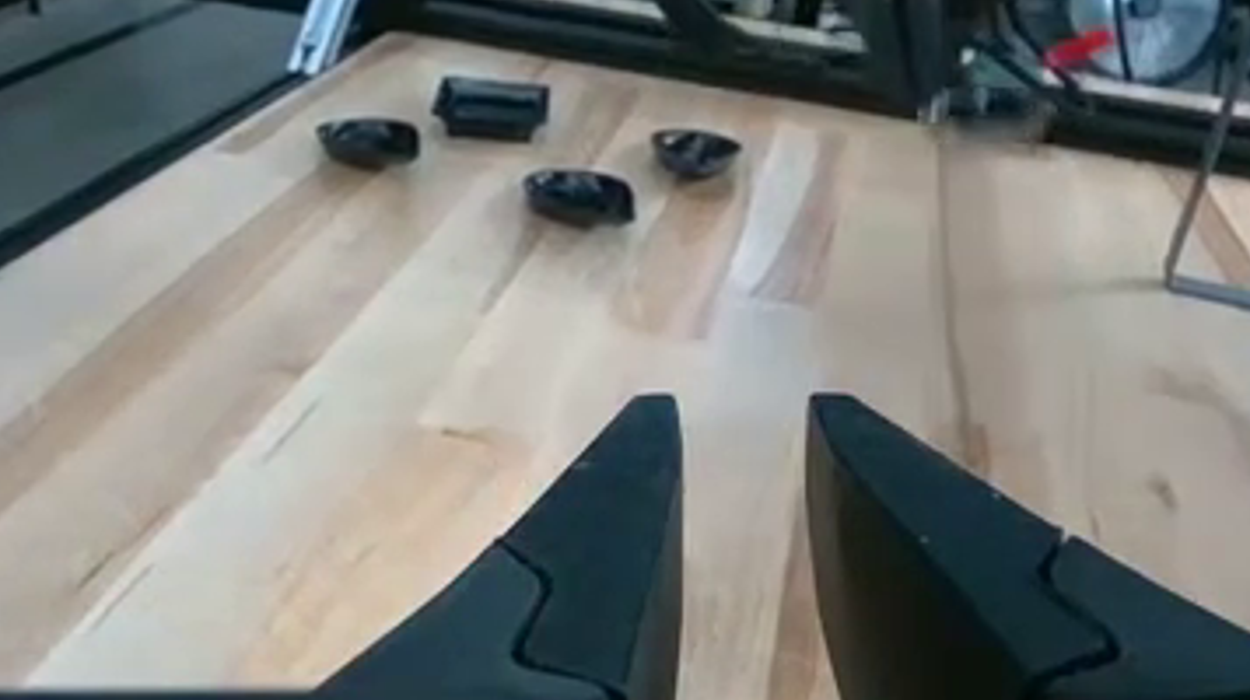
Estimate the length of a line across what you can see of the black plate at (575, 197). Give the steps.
Physical span ≈ 5.0 cm
Edges: (526, 197), (632, 197)
Span in the image = 632 - 526 = 106 px
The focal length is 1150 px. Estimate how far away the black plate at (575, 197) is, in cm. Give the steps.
Depth = focal length · physical span / span in the image = 1150 · 5.0 / 106 = 54.2 cm
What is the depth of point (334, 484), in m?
0.35
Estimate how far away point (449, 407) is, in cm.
39.7
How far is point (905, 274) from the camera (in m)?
0.54
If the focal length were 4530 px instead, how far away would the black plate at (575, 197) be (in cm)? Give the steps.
Depth = focal length · physical span / span in the image = 4530 · 5.0 / 106 = 213.7 cm
